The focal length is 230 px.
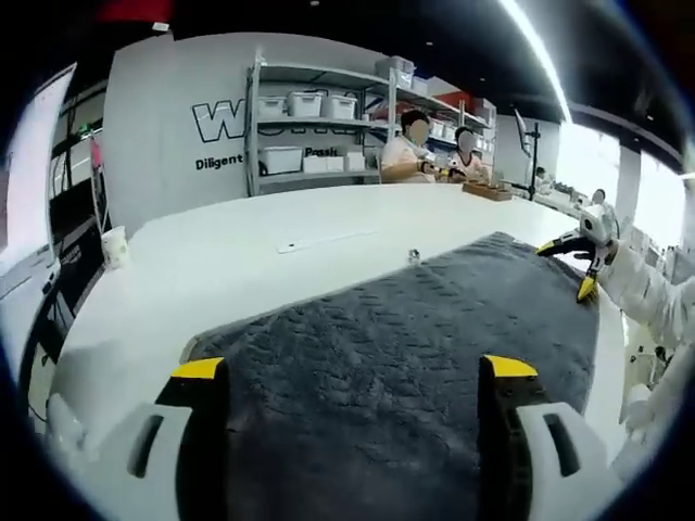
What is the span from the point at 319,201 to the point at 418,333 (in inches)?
25.40

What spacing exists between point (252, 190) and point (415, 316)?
2.214 meters

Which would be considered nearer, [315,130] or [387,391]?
[387,391]

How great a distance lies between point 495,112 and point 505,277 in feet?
18.779

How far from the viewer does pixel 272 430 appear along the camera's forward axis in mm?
127

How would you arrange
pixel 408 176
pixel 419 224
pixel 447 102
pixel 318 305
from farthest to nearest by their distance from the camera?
1. pixel 447 102
2. pixel 408 176
3. pixel 419 224
4. pixel 318 305

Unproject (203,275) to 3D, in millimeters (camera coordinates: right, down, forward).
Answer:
(-244, 24, 320)

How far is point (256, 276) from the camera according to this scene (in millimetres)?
326

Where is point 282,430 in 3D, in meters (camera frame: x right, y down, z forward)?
(-0.051, 0.125, 0.129)

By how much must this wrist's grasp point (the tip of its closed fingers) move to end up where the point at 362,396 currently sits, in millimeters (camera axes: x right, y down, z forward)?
(11, 59, 38)

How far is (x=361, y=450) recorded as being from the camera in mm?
119

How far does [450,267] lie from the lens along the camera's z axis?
0.361 metres

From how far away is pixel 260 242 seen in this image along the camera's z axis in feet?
1.445

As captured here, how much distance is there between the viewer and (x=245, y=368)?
17.6 cm

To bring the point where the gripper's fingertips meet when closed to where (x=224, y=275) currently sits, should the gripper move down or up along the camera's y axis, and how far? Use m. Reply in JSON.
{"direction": "up", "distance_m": 0.028}

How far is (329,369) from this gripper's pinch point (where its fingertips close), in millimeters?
78

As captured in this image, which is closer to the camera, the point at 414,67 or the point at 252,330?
the point at 252,330

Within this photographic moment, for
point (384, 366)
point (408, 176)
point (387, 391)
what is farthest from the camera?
point (408, 176)

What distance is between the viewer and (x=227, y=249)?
1.352 feet

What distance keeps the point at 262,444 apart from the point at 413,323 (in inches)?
7.58

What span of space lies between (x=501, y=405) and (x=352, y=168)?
2.739m

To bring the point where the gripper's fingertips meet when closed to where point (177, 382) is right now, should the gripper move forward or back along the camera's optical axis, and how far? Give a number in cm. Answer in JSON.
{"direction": "back", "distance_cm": 5.6}

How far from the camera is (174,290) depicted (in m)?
0.274

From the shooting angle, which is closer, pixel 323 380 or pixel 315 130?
pixel 323 380

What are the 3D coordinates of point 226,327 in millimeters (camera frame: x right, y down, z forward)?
(-142, 75, 223)

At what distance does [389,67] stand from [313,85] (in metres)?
0.931

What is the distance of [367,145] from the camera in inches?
111.70
